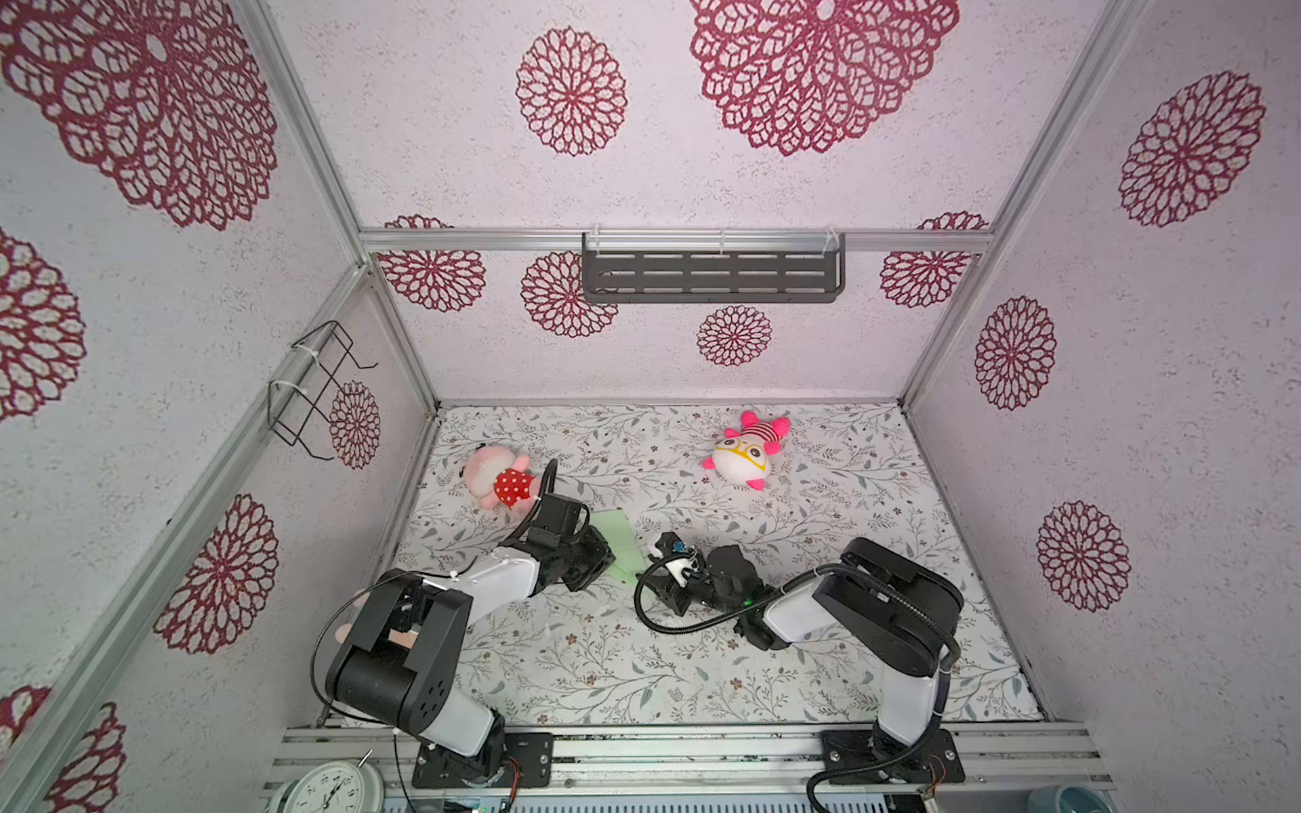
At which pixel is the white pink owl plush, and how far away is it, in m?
(743, 456), 1.040 m
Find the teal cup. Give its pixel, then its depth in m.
(1060, 798), 0.664 m
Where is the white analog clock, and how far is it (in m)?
(335, 785), 0.698 m
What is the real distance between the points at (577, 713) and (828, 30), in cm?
108.8
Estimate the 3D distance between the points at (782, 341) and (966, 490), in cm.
51.1
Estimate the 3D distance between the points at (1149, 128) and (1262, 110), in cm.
14.0
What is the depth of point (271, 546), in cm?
75.8
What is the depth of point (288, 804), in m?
0.676
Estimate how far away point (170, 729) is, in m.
0.605
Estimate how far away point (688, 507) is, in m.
1.047
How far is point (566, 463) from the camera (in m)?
1.124
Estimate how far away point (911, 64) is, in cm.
75.7
